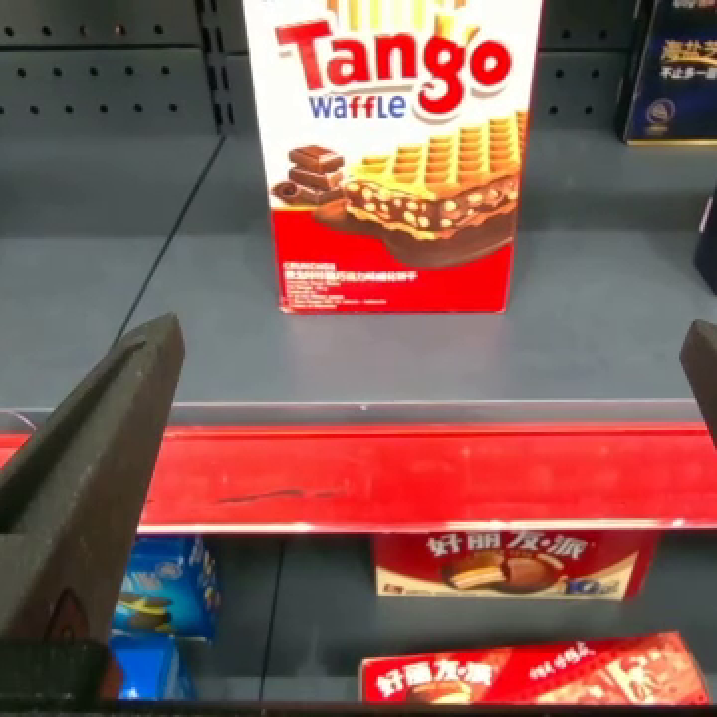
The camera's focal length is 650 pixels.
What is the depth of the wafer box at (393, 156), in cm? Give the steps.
Real size ≈ 9.5 cm
Endpoints: (263, 156), (524, 156)
Apparent size = 524 - 263 = 261 px
Distance = focal length * real size / apparent size = 650 * 9.5 / 261 = 23.7 cm
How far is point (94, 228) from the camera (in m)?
0.347
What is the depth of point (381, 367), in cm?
25.0
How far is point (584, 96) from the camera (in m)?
0.458
